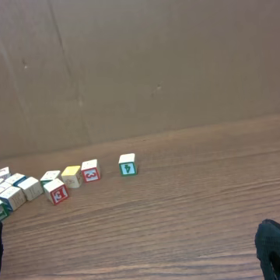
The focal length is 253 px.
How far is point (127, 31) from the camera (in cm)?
53.7
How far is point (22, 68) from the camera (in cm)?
57.8
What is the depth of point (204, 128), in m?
0.604
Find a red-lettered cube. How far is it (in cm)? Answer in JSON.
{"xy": [57, 191], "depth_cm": 44.1}
